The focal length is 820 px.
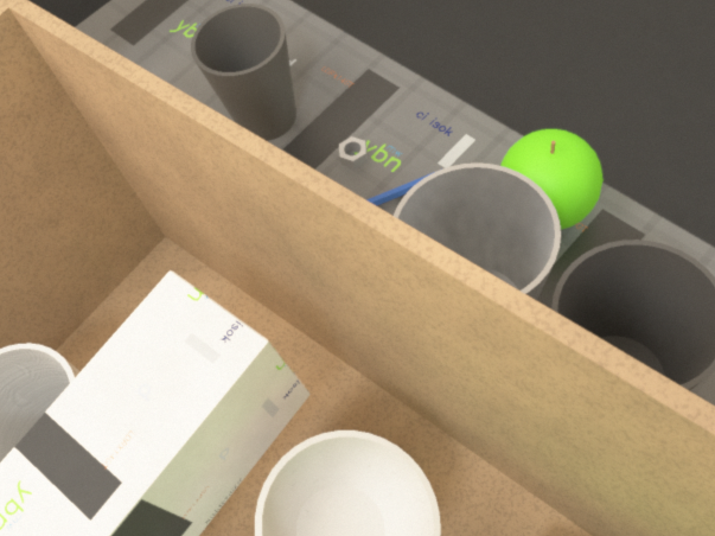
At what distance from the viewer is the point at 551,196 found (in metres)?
0.499

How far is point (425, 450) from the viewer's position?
0.483 metres

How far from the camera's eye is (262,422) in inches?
15.21

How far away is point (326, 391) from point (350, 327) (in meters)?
0.083

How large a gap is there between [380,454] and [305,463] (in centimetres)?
3.5

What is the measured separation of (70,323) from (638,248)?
366 millimetres

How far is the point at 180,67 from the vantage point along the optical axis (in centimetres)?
66.9

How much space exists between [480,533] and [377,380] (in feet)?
0.349

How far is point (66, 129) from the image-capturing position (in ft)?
1.525

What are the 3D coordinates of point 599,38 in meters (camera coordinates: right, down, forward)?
(0.451, -0.428, 1.523)

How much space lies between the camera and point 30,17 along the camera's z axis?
392 millimetres

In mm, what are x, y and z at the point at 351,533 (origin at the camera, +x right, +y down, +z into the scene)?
(-3, 124, 382)

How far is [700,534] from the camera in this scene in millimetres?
330

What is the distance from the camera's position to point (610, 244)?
43.0 centimetres

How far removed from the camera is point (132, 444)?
0.342 meters

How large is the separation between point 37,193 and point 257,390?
0.657 feet

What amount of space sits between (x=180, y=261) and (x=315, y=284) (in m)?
0.186

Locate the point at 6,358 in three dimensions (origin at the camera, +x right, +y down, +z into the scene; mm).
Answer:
(-193, 50, 448)

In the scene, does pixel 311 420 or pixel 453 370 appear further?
pixel 311 420
